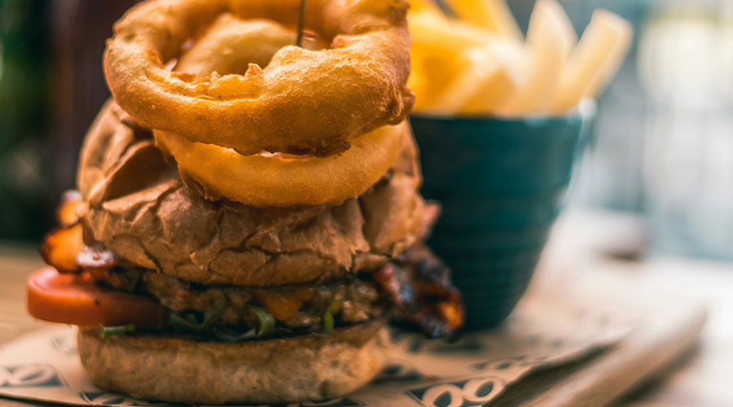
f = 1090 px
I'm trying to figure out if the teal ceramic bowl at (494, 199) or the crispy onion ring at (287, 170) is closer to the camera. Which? Should be the crispy onion ring.
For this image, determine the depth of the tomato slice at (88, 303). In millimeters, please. About 351 mm.
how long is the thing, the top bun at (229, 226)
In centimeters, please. I'd guess 10.5 cm.
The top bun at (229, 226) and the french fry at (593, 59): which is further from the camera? The french fry is farther.
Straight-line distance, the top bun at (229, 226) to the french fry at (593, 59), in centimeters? My estimate is 18.5 cm.
